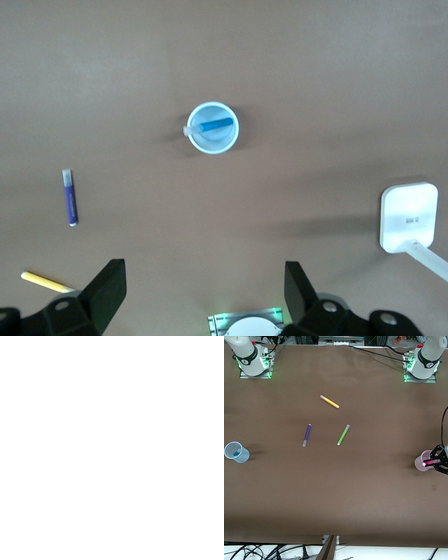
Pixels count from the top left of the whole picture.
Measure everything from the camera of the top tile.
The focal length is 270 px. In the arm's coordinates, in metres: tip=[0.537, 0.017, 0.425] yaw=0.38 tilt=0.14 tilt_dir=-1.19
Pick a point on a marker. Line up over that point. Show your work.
Marker: pixel (215, 125)
Where the gripper would land: (217, 155)
Gap right in the image ~ -0.003 m
Gap up in the image ~ 0.050 m
Image right, in the arm's axes = (cos(yaw), sin(yaw)) = (cos(0.38), sin(0.38)) = (0.929, 0.371)
Image up, in the arm's axes = (-sin(yaw), cos(yaw)) = (-0.371, 0.929)
Move = gap right * image right + gap up * image up = -0.003 * (0.929, 0.371) + 0.050 * (-0.371, 0.929) = (-0.021, 0.045) m
Goal = tip + move = (0.537, 0.017) + (-0.021, 0.045) = (0.516, 0.062) m
Distance to move = sqrt((-0.021)**2 + 0.045**2) = 0.050 m
Already lined up (within 0.02 m)? 0.050 >= 0.02, so no
